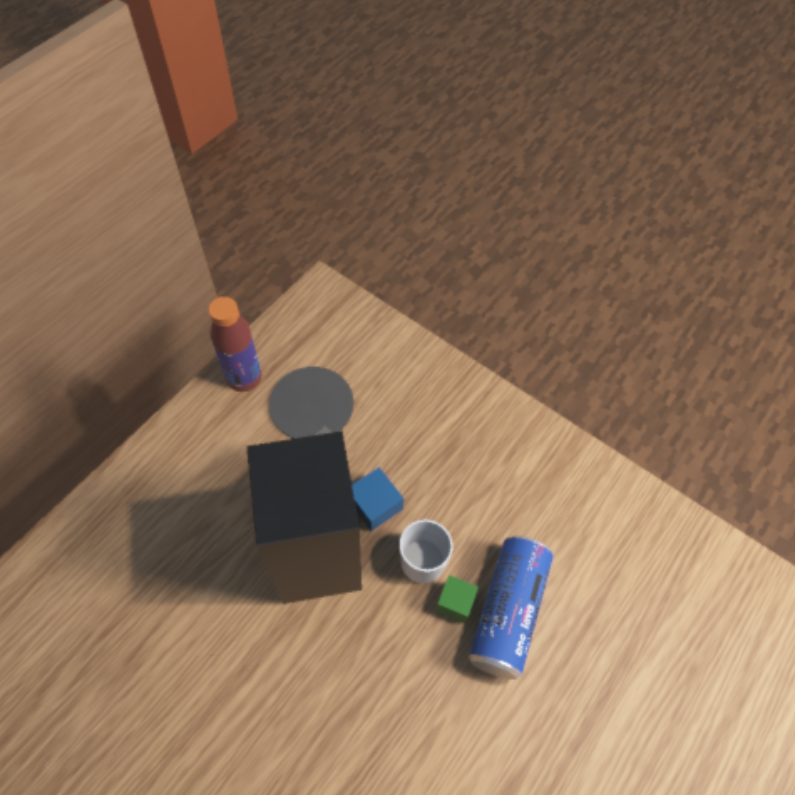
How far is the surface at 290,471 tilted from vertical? Approx. 90 degrees
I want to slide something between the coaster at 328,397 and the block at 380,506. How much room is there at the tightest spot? Approx. 7.6 cm
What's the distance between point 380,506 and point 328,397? Approx. 16.6 cm
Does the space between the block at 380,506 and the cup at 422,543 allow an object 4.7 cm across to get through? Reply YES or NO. NO
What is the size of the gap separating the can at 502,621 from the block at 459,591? Approx. 1.1 cm
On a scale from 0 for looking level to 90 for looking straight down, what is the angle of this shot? Approx. 61 degrees
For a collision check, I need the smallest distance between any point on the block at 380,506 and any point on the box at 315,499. Approx. 0.6 cm
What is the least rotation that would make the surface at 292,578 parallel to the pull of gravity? Approx. 0 degrees
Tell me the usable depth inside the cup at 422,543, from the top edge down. Approx. 5.4 cm
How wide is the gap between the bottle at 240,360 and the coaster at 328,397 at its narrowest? Approx. 2.1 cm
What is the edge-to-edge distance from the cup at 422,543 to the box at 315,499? Approx. 4.3 cm
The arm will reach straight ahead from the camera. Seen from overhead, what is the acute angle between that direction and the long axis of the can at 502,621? Approx. 17 degrees
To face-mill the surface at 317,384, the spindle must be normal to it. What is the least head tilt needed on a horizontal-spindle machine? Approx. 90 degrees
